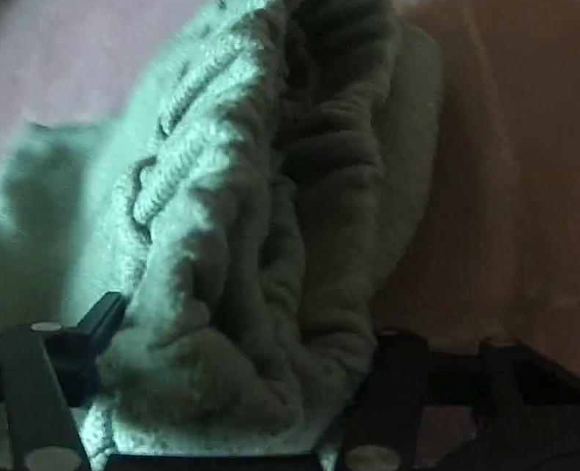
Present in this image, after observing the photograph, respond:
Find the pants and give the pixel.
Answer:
[265, 191]

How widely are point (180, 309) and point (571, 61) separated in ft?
0.510

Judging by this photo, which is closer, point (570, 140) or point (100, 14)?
point (570, 140)

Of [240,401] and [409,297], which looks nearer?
[240,401]

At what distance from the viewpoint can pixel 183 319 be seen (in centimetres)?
9.0

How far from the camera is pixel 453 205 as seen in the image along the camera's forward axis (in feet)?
0.580

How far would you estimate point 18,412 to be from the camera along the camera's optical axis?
6.5cm

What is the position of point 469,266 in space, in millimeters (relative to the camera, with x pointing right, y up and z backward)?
(57, -11, -166)

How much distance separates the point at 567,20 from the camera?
0.169m

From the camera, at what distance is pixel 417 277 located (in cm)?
17.6

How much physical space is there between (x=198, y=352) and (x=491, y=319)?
0.101 m

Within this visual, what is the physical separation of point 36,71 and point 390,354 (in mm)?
577

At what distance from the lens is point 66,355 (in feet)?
0.319

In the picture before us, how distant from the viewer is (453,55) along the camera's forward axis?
19.9 centimetres

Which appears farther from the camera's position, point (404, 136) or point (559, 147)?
point (559, 147)

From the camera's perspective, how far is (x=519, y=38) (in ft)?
0.595

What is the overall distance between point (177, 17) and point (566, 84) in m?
0.294

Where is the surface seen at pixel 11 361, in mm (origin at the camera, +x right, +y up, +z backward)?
(-45, -22, -79)
